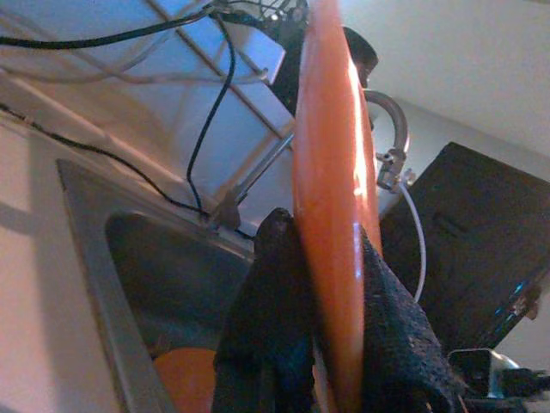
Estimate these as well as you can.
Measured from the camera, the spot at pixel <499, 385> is 254 millimeters away.
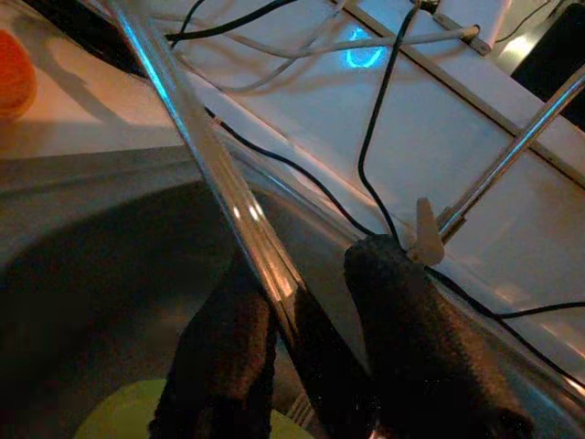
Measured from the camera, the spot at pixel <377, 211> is 464 millimeters away.
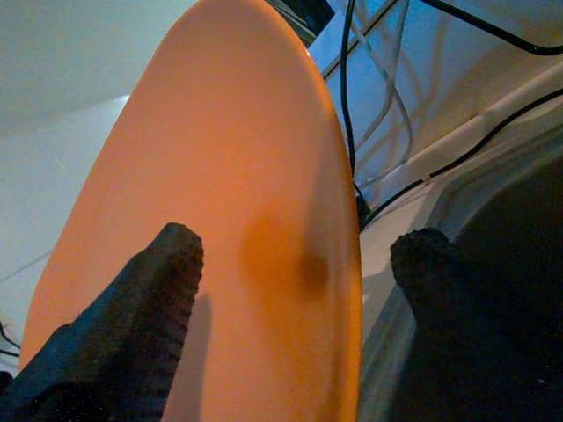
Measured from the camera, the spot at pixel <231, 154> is 144 millimeters away.
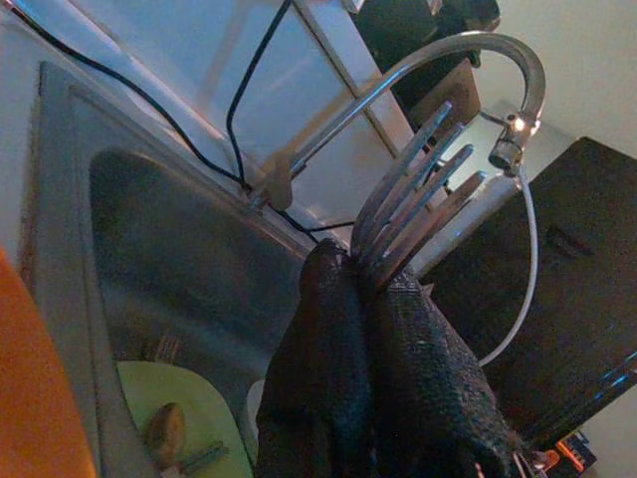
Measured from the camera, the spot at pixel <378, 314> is 70 millimeters away.
